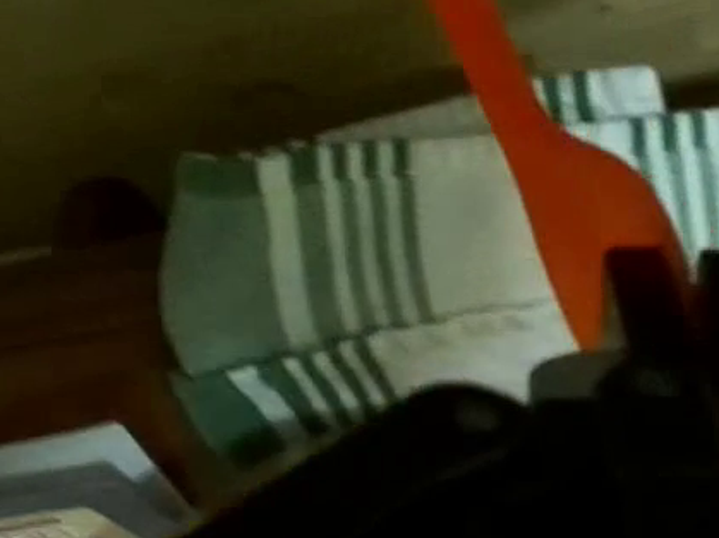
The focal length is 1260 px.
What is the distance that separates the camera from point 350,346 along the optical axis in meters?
0.500

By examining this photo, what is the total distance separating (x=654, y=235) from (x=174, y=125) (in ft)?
1.595

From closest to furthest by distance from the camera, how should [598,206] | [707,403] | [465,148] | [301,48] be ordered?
1. [707,403]
2. [598,206]
3. [465,148]
4. [301,48]

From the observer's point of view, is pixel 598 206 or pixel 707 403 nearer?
pixel 707 403

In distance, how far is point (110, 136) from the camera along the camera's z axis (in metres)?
0.645

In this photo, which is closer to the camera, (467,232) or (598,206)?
(598,206)

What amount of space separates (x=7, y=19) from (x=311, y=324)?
21.5 centimetres

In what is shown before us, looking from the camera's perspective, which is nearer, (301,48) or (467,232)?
(467,232)

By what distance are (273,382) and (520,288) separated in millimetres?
109

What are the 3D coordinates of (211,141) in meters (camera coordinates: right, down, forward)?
(-0.075, -0.066, 0.650)

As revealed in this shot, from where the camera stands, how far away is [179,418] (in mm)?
557

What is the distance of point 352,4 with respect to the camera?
582mm

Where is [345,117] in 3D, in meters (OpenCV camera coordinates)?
(-0.007, -0.078, 0.639)

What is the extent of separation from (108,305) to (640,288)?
0.391 meters

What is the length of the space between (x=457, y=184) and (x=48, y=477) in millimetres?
242

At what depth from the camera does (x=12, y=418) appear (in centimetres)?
55.5

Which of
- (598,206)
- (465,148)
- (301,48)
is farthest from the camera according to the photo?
(301,48)

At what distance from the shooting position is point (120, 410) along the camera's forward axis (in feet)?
1.812

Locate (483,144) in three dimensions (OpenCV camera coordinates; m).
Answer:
(0.047, -0.047, 0.473)

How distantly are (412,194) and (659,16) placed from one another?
0.195 metres

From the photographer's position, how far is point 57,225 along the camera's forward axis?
68.1cm

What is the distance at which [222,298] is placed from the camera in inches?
19.47

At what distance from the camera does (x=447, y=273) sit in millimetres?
484
